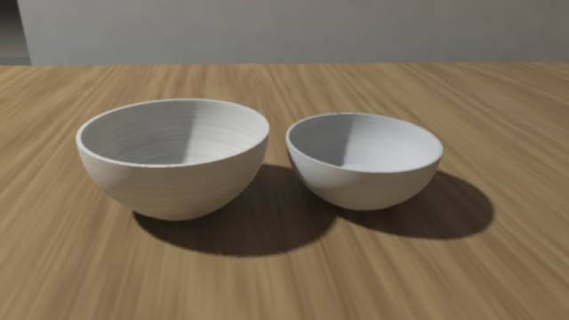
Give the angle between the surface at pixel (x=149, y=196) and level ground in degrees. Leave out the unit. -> 71
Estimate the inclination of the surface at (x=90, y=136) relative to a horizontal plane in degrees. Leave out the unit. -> 84
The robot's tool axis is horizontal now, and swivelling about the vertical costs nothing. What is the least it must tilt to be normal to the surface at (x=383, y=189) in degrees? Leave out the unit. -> 14
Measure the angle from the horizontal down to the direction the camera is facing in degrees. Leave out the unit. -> 25
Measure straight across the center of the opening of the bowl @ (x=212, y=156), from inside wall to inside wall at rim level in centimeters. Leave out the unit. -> 10.2
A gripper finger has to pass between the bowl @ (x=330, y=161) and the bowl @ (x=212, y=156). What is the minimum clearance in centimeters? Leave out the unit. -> 1.1
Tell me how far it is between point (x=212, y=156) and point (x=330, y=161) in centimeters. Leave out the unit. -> 8.1
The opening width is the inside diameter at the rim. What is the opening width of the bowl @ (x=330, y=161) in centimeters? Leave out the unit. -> 9.1
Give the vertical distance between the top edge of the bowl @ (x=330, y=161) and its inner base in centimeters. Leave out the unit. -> 3.2
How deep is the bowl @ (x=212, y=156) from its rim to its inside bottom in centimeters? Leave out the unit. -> 4.3
